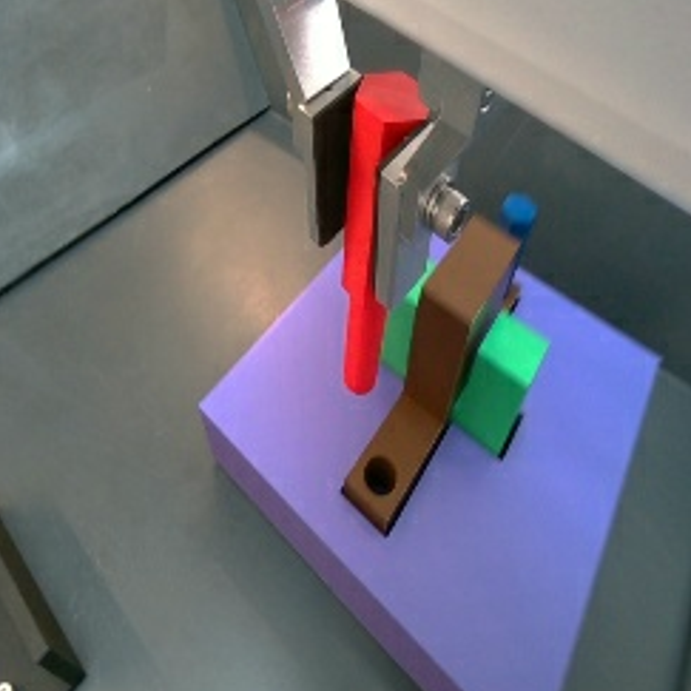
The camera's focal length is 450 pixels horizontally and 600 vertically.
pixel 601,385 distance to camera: 12 inches.
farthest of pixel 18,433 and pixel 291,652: Pixel 18,433.
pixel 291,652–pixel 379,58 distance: 16 inches.
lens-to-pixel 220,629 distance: 11 inches.
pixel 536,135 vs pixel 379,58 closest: Pixel 536,135.
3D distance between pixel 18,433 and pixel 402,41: 16 inches.
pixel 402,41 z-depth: 17 inches.
